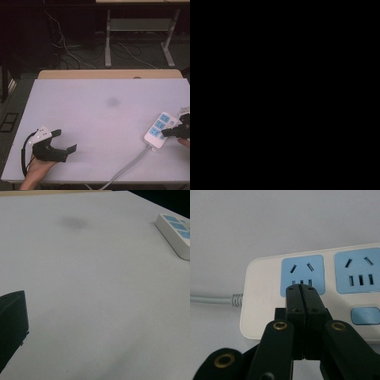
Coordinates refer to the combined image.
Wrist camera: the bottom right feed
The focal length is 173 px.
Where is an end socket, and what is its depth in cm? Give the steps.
Pixel: (302, 275)
Edges: (281, 277), (324, 274)
Size in the image = √((324 - 281)² + (277 - 274)²) = 43 px
Real size ≈ 3.3 cm
Distance from the camera = focal length · real size / size in the image = 173 · 3.3 / 43 = 13.3 cm
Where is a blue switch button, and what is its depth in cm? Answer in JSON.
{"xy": [366, 316], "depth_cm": 11.0}
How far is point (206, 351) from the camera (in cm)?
16.9
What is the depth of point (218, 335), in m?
0.171
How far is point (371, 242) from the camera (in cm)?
15.8
